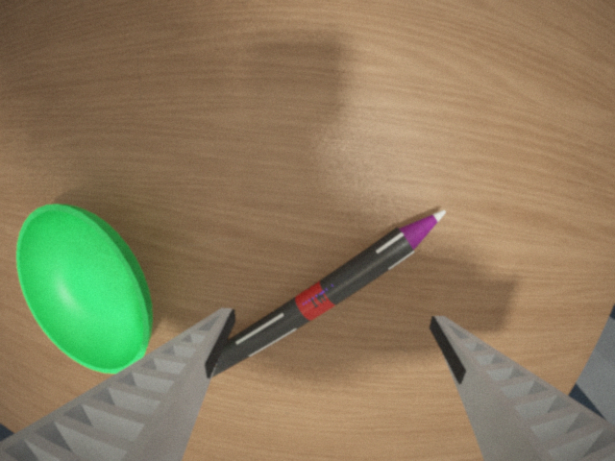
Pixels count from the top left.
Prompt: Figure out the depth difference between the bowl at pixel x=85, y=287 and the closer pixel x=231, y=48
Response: 31 mm.

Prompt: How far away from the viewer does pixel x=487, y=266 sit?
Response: 135 mm.

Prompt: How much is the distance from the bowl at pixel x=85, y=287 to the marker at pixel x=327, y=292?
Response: 135 mm.

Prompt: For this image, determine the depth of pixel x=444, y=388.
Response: 157 mm.

